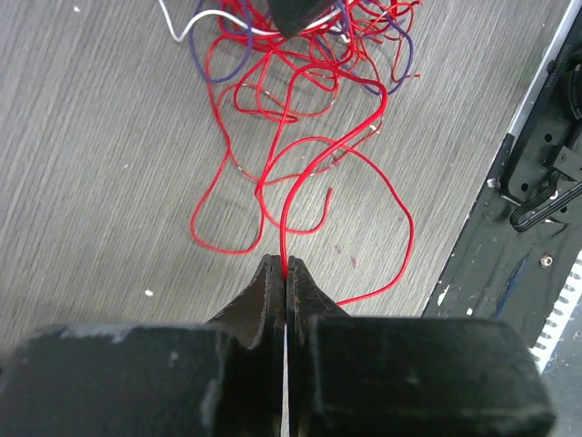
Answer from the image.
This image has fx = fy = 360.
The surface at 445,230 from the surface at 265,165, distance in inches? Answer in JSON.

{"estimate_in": 5.6}

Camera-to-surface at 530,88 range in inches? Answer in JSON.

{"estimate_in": 10.3}

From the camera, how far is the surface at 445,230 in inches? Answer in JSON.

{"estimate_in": 10.4}

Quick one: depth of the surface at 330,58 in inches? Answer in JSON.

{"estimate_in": 9.1}

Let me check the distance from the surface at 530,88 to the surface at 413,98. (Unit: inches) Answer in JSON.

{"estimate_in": 3.8}

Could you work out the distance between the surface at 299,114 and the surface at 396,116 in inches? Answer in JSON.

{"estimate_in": 2.7}

